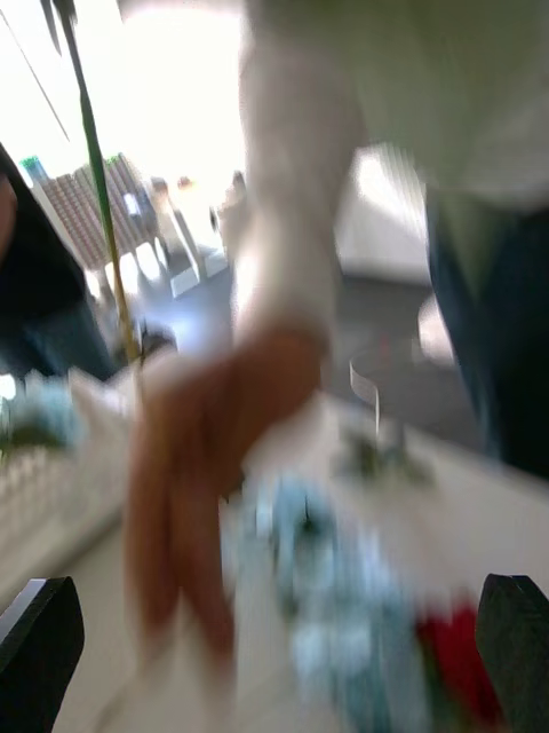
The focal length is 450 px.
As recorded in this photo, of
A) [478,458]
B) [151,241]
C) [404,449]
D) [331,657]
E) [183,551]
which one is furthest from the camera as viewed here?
[151,241]

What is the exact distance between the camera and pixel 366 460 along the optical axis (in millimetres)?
578

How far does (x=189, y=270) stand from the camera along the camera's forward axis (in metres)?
3.94

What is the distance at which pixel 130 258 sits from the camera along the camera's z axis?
14.523 feet

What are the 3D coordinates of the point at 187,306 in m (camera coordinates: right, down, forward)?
(-0.604, -0.456, 3.323)

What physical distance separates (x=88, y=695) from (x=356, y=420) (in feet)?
1.49

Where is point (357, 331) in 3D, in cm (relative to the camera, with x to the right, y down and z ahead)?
(44.7, -18.5, 227.5)

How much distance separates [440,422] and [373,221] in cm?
129.6

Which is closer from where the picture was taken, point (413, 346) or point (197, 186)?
point (413, 346)

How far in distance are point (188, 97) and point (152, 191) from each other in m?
0.62

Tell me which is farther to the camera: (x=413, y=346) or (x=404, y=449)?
(x=413, y=346)

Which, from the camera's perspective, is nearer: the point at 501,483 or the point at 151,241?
the point at 501,483

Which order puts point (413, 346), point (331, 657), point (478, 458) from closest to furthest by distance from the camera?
point (331, 657), point (478, 458), point (413, 346)

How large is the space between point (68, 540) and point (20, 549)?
12.3 centimetres

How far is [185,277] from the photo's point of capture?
383.6cm

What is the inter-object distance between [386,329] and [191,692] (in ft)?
6.42

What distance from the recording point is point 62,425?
62.3 centimetres

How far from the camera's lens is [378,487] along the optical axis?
0.55 meters

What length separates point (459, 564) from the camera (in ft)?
1.45

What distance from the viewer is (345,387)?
77.02 inches

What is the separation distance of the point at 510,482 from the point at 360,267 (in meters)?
2.39

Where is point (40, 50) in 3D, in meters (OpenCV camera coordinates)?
(-1.840, -2.557, 3.585)

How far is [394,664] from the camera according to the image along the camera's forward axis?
32.5 centimetres
